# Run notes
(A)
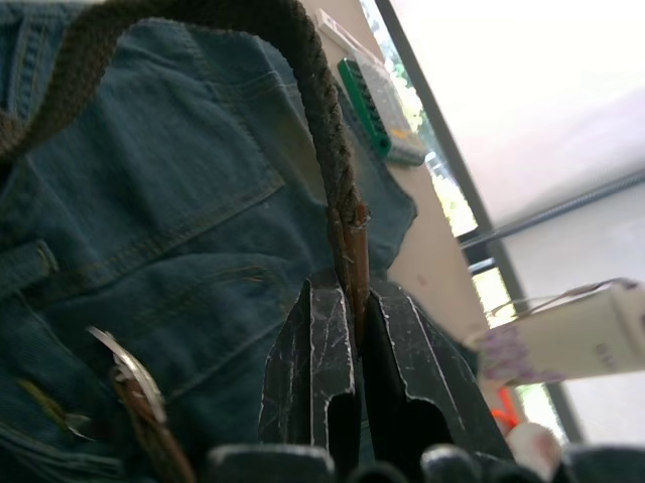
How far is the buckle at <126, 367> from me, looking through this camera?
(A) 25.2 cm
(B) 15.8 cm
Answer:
B
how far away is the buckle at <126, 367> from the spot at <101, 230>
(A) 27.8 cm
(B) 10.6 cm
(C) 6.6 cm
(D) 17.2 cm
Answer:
C
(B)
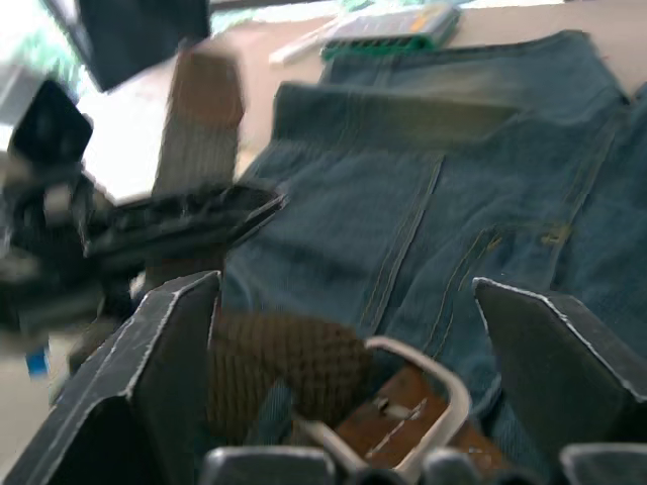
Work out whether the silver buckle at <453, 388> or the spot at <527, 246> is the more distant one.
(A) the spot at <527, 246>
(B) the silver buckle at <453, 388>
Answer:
A
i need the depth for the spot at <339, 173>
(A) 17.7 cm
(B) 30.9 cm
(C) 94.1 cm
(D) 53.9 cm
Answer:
B
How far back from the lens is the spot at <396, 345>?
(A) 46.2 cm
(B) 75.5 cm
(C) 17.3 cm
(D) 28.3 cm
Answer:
C
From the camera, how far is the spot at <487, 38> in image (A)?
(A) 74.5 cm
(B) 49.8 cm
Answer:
A
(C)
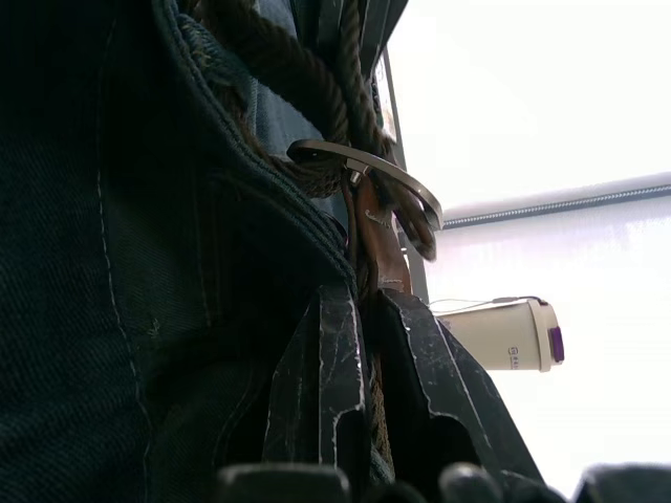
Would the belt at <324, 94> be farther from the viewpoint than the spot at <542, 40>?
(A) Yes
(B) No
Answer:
B
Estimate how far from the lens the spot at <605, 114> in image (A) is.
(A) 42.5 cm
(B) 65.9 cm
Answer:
B
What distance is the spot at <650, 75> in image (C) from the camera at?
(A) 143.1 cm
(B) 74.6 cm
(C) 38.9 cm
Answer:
B
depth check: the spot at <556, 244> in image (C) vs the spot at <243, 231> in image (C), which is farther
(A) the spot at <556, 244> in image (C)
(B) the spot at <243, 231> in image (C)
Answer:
A
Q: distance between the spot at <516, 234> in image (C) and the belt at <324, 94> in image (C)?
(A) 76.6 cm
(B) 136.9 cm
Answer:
A
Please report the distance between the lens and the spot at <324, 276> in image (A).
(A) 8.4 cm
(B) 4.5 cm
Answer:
A
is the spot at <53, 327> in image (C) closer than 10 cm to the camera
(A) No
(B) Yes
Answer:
B
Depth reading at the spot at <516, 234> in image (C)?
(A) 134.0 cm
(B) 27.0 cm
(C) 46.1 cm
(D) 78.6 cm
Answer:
D
